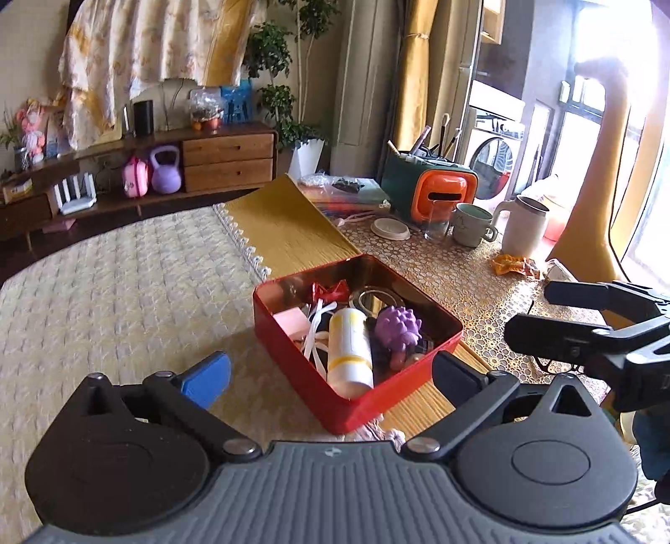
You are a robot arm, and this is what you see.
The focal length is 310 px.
farther object (the red tin | the surface at (502, 174)):
the surface at (502, 174)
